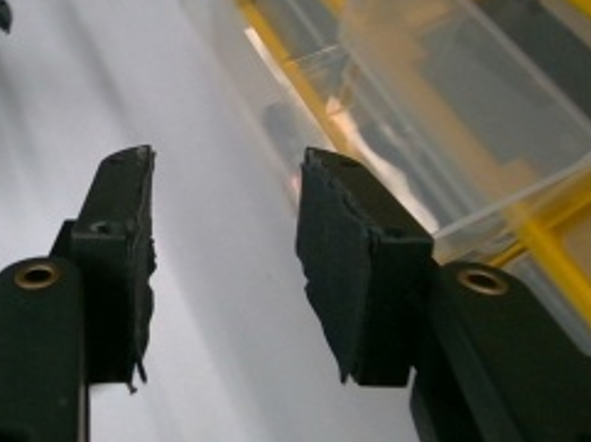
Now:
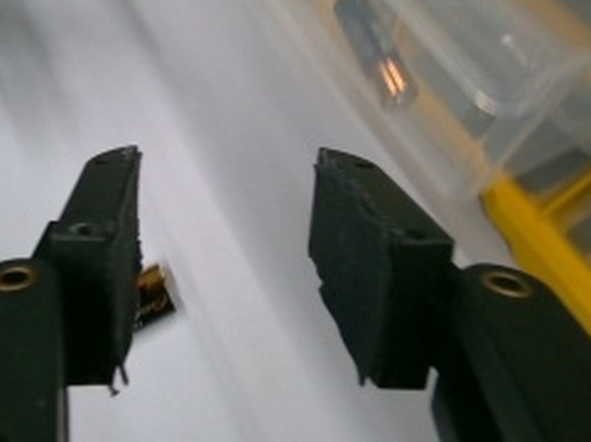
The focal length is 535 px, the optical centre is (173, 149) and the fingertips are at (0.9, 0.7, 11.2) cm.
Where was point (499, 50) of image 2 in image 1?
[413, 146]
